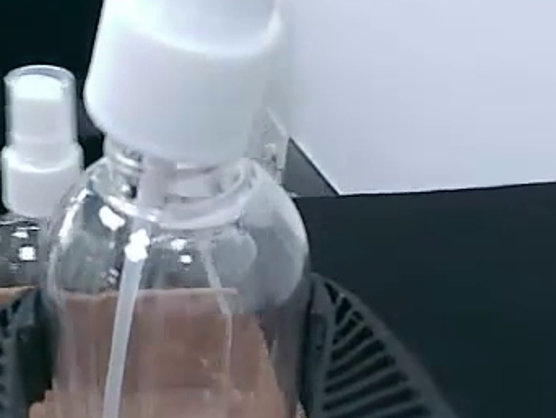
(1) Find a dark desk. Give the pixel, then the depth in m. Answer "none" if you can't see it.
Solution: (516, 330), 0.342 m
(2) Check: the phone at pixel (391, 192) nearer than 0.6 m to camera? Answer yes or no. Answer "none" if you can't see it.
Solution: none
